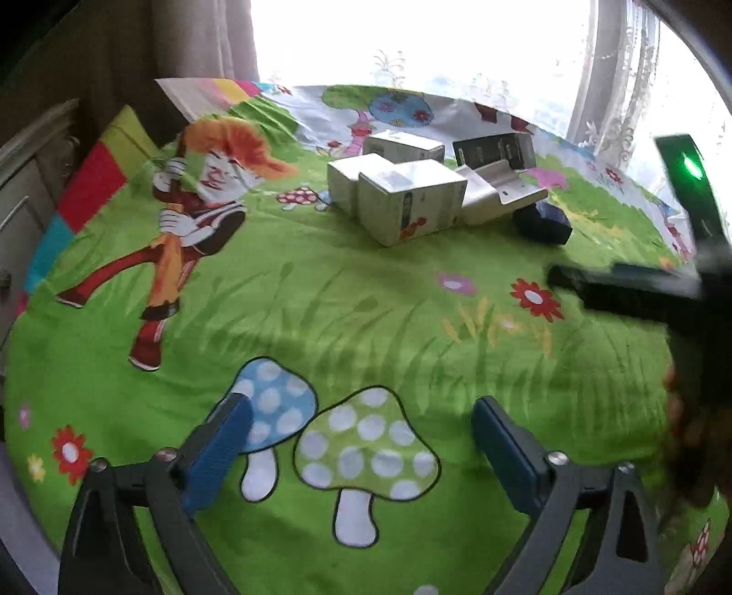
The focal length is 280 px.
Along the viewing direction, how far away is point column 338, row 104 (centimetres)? 35.4 cm.
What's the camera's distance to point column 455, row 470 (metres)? 0.100 m.
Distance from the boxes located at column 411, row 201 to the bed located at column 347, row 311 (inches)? 3.2 in.
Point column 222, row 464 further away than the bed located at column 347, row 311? Nope.
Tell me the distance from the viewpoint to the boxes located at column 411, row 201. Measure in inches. 6.5 in.
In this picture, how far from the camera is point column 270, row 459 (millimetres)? 102 mm.
